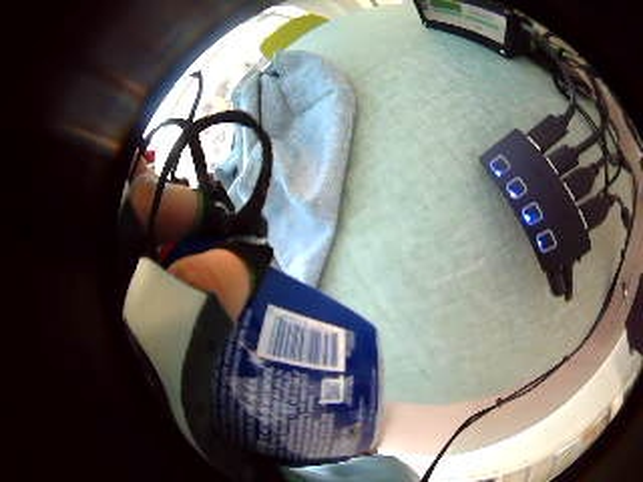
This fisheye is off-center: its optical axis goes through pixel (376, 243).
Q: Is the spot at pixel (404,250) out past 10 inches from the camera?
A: no
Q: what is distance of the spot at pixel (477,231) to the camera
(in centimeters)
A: 11 centimeters
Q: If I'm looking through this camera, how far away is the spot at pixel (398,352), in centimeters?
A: 16 centimeters
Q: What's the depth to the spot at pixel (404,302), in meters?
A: 0.15 meters
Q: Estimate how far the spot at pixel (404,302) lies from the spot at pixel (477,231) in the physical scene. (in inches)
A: 3 inches
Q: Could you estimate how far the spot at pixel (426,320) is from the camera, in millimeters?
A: 139 millimeters
